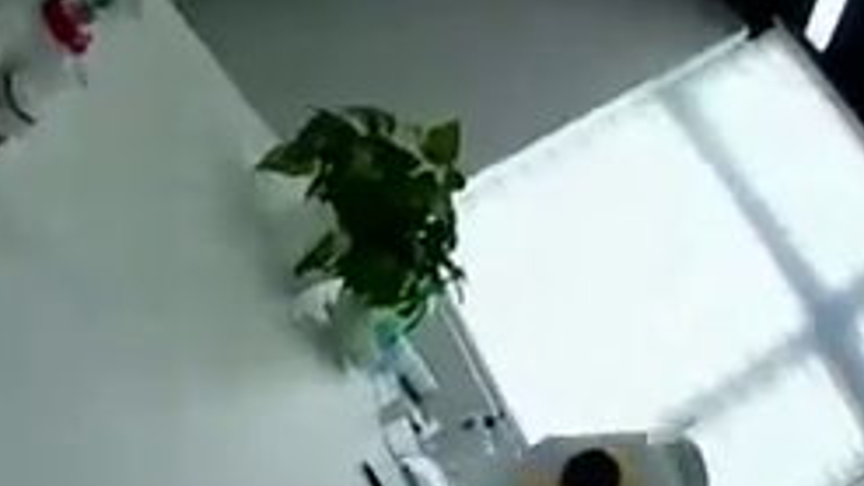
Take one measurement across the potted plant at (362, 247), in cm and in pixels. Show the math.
True size ~ 43.9 cm
Opposite edges: (362, 110), (362, 351)
Size in the image = 351 - 110 = 241 px
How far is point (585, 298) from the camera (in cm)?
258.4
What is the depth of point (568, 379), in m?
2.476
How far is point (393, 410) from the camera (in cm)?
141.1
